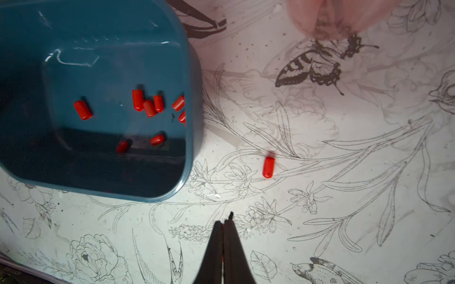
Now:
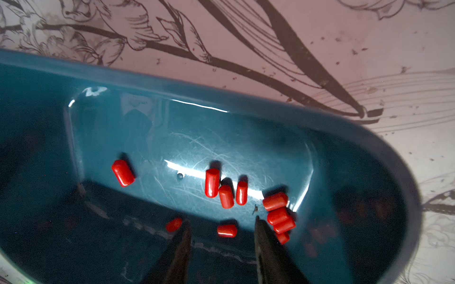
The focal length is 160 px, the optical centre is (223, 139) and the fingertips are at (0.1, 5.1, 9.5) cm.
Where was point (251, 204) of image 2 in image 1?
[169, 113]
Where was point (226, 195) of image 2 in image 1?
[147, 105]
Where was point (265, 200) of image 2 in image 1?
[174, 103]
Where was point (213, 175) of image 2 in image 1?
[138, 92]
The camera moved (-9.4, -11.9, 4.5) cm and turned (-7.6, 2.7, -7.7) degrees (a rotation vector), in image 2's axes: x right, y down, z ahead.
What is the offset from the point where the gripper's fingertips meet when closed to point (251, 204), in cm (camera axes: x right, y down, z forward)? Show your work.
Same point in image 1: (169, 113)
Lens distortion: small
Corrected for the turn = (169, 113) rotated by (7.6, -2.7, 7.7) degrees = (164, 82)
Disparity in y = 82 - 204 = -122 px
Pixels from centre = 82 - 139 = -57 px
Depth = (focal length × move down - pixels from centre × move ahead) / disparity = (160 × (-11.9) - (-57) × 4.5) / (-122) = (-1904 - (-256.5)) / (-122) = -1647.5 / (-122) = 13.5 cm
Right of the camera ≈ 2.4 cm
Down from the camera ≈ 5.1 cm
From the fingertips = (right, down, depth) - fingertips = (2.4, 5.1, 13.5) - (0.1, 5.1, 9.5) = (2.3, 0.0, 4.0) cm
Between the fingers? no
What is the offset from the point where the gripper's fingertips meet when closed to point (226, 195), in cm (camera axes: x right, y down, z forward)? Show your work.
Same point in image 1: (147, 105)
Lens distortion: small
Corrected for the turn = (147, 105) rotated by (7.6, -2.7, 7.7) degrees = (141, 70)
Disparity in y = 70 - 195 = -125 px
Pixels from centre = 70 - 139 = -69 px
Depth = (focal length × move down - pixels from centre × move ahead) / disparity = (160 × (-11.9) - (-69) × 4.5) / (-125) = (-1904 - (-310.5)) / (-125) = -1593.5 / (-125) = 12.7 cm
Right of the camera ≈ 0.2 cm
Down from the camera ≈ 4.2 cm
From the fingertips = (right, down, depth) - fingertips = (0.2, 4.2, 12.7) - (0.1, 5.1, 9.5) = (0.1, -0.9, 3.2) cm
Between the fingers? no
